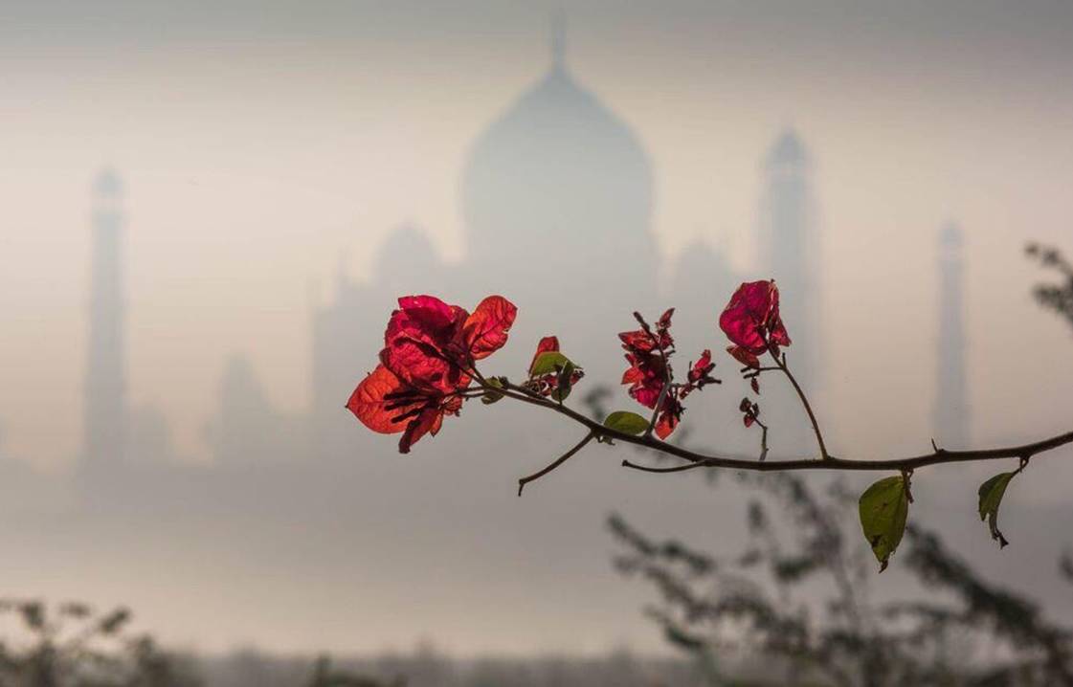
[request] How wide do my fingers need to spread to hold the stem at (805,404) (centimetres)?
[reply] 0.2 cm
[request] How long is the stem at (805,404), measured along its longest visible side (centimetres)?
[reply] 4.8 cm
[request] Compute the norm of the vector from the branch at (555,463) to the red flower at (428,364). In centimetres, please.
[reply] 10.2 cm
[request] Longest dimension, the branch at (555,463) vs the red flower at (428,364): which is greater?
[reply] the red flower
[request] 4.6 cm of clearance, enough for the red petal at (424,343)? Write 1 for yes and 0 for no.
[reply] 1
[request] Give me the width of the branch at (555,463), please. In centimetres, please.
[reply] 0.2 cm
